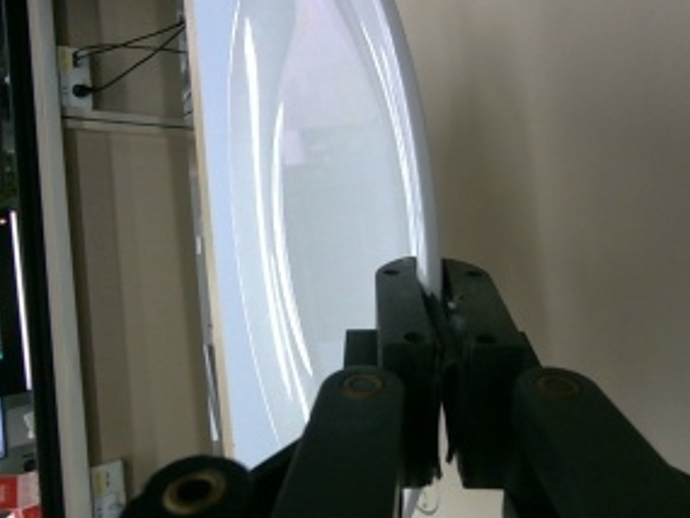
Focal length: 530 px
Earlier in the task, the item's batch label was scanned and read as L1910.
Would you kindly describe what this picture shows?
A black two-fingered gripper is holding the rim of a shiny white plate, with a beige wall, some dark cables and part of a dark screen in the background.

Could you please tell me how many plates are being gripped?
There is one plate being gripped.

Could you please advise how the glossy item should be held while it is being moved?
Firmly but gently, without squeezing hard

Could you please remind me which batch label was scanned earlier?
Batch label L1910

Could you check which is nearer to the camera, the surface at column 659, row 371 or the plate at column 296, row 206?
surface at column 659, row 371

